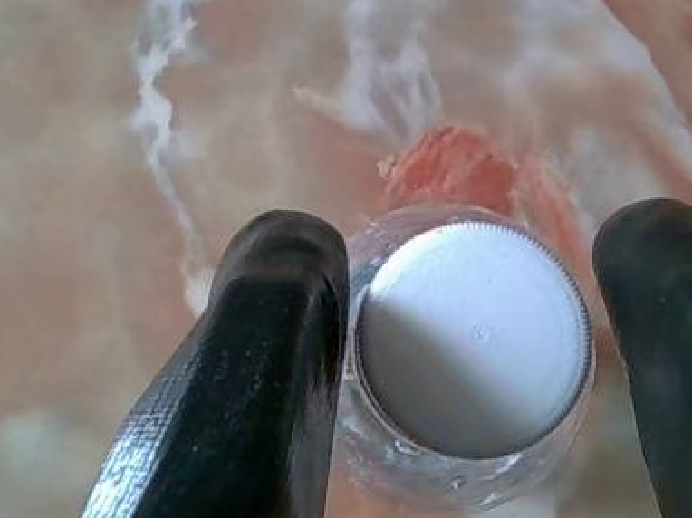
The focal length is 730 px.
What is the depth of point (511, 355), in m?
0.09
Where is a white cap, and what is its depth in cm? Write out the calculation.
Position in the image: (473, 352)
Opposite edges: (472, 221), (472, 457)
Span in the image = 457 - 221 = 236 px
Physical span ≈ 3.0 cm
Depth = focal length * physical span / span in the image = 730 * 3.0 / 236 = 9.3 cm
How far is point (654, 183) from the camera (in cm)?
24.5
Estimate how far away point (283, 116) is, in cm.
24.0
